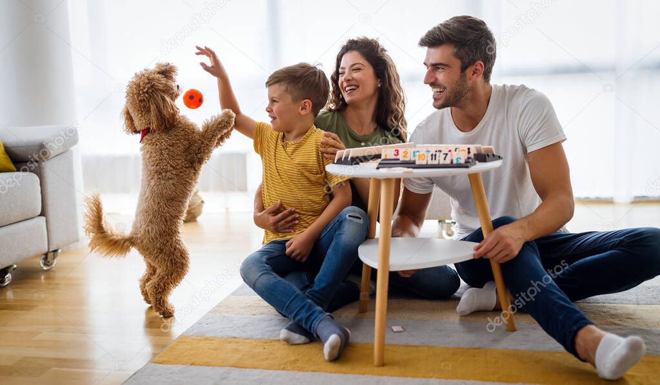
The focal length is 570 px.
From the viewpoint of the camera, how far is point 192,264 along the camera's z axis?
237 centimetres

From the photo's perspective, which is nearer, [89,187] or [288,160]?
[288,160]

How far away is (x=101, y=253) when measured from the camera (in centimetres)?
169

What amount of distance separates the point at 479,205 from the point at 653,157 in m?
2.58

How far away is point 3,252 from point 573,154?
305cm

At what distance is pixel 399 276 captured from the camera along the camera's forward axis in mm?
1750

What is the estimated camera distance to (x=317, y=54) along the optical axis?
3.59m

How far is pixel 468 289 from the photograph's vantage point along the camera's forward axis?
173cm

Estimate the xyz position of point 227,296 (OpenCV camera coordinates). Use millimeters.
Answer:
(-339, 342, 1870)

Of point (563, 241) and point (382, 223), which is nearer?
point (382, 223)

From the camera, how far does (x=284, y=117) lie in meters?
1.64

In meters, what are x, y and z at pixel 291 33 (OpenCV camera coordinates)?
(-0.24, -1.01, 3.59)

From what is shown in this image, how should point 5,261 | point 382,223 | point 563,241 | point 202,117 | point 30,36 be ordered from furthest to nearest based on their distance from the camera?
point 202,117
point 30,36
point 5,261
point 563,241
point 382,223

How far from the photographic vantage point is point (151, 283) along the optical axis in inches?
66.6

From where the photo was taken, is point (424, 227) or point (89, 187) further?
point (89, 187)

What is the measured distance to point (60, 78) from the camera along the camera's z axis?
272 cm

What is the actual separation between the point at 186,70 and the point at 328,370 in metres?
2.92

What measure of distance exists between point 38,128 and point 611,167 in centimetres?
314

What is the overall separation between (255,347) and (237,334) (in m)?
0.11

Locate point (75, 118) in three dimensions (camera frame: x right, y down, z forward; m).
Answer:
(-1.26, -0.37, 2.81)

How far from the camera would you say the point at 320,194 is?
166cm

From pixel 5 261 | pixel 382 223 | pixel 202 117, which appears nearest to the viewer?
pixel 382 223

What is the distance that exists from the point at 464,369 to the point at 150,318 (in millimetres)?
972
